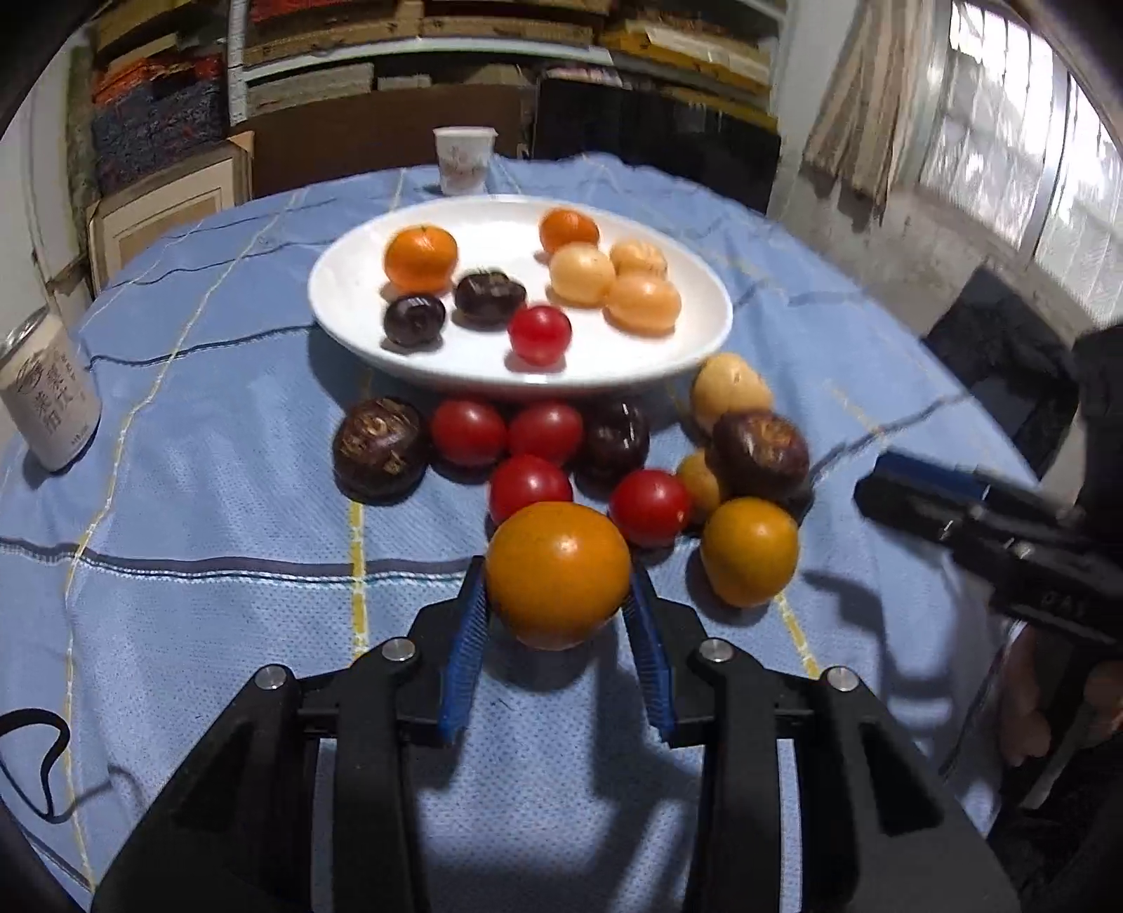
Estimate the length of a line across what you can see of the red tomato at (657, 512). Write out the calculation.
Real size ≈ 2.7 cm
Opposite edges: (619, 484), (682, 530)
Size in pixels = √((682 − 619)² + (530 − 484)²) = 78 px
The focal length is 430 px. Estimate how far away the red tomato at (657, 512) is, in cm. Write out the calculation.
Depth = focal length × real size / size in pixels = 430 × 2.7 / 78 = 14.9 cm
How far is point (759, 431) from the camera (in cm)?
14.5
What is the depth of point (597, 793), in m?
0.100
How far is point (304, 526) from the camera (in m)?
0.146
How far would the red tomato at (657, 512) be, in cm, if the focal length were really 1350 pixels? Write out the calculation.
Depth = focal length × real size / size in pixels = 1350 × 2.7 / 78 = 46.7 cm
